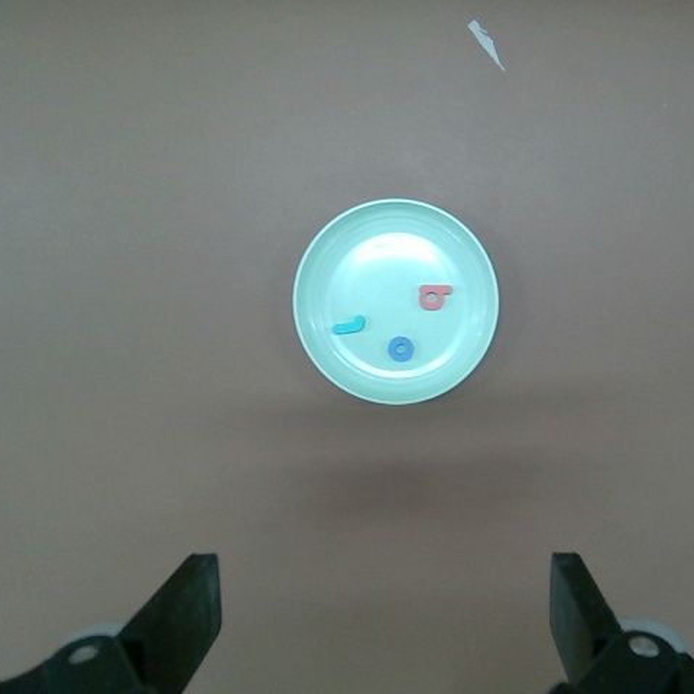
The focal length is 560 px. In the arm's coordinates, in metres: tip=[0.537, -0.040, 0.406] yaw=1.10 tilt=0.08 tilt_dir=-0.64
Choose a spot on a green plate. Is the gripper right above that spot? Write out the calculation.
Green plate: pixel (324, 246)
Where the gripper would land: (417, 347)
Error right in the picture ≈ -0.087 m
Error up in the picture ≈ 0.102 m
Picture right, in the arm's axes = (cos(yaw), sin(yaw)) = (cos(1.10), sin(1.10)) = (0.454, 0.891)
Picture up, in the arm's axes = (-sin(yaw), cos(yaw)) = (-0.891, 0.454)
Move = error right × picture right + error up × picture up = -0.087 × (0.454, 0.891) + 0.102 × (-0.891, 0.454) = (-0.130, -0.031) m
New position = tip + move = (0.537, -0.040) + (-0.130, -0.031) = (0.407, -0.071) m
Length of the move = √((-0.130)² + (-0.031)²) = 0.134 m
Lined up (within 0.02 m)? 0.134 ≥ 0.02, so no
